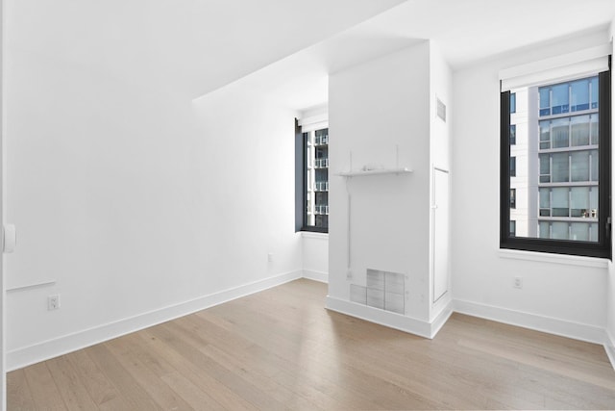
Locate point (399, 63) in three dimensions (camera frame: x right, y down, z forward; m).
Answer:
(0.80, -1.24, 2.70)

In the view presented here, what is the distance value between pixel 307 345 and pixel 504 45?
2.99 m

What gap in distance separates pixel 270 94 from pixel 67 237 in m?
2.51

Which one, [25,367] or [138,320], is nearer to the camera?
[25,367]

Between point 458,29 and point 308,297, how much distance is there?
9.58ft

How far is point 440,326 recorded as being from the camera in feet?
8.96

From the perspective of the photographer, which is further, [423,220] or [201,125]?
[201,125]

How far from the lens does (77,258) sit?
2420 mm

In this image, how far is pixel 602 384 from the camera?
1917 millimetres

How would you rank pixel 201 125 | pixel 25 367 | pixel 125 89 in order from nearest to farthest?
pixel 25 367 < pixel 125 89 < pixel 201 125

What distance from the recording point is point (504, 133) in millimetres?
2924

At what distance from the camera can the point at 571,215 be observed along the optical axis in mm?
2699

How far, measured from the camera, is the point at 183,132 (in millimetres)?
3076

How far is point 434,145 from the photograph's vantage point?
264cm

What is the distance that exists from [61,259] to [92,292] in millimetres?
353

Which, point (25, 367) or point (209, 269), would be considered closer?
point (25, 367)

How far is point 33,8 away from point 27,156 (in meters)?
0.98

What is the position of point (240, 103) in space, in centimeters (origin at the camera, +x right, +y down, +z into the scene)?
(-78, -119, 364)

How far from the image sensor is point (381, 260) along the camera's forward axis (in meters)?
2.84

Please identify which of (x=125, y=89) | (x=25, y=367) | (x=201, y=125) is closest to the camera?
(x=25, y=367)

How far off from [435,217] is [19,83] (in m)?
3.29

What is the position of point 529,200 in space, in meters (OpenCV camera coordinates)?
(2.06, -0.04, 2.88)

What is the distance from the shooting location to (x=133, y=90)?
2709 mm
